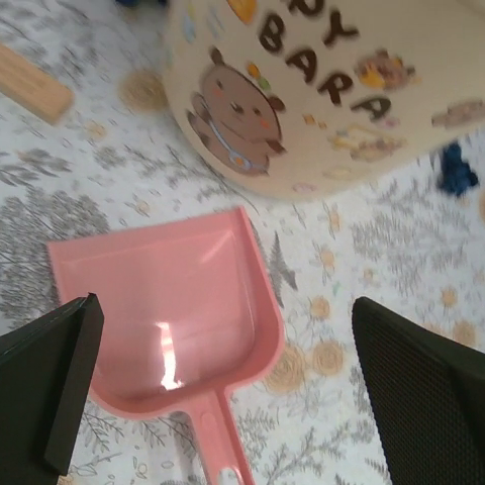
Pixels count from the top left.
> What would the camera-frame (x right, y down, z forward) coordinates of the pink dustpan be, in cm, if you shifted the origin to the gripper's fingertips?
(-3.9, 0.2, 16.5)
